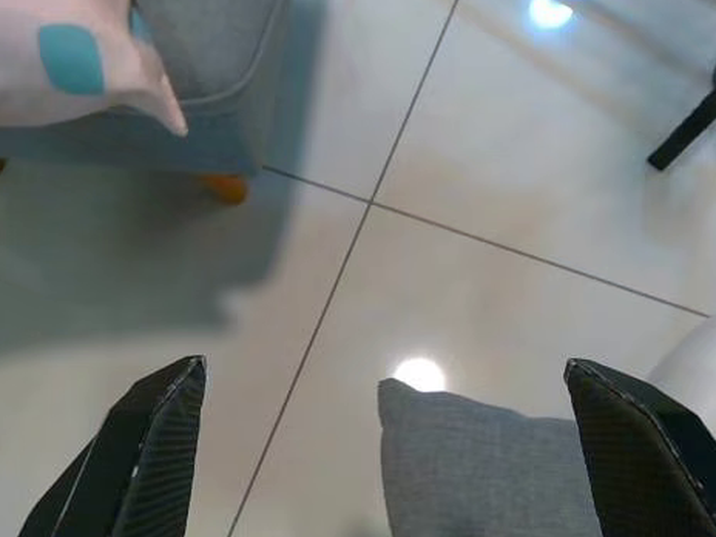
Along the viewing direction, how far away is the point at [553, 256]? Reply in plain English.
From the lens, the point at [553, 256] is about 80.5 cm away.
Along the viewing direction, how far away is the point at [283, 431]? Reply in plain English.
From the lens, the point at [283, 431] is about 74.6 cm away.
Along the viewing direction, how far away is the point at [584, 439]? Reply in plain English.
From the lens, the point at [584, 439] is about 10.9 cm away.
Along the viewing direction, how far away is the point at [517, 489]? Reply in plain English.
From the lens, the point at [517, 489] is about 22.4 cm away.
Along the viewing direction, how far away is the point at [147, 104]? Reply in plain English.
From the lens, the point at [147, 104] is about 42.0 cm away.
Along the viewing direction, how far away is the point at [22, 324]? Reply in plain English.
From the lens, the point at [22, 324] is about 82.4 cm away.
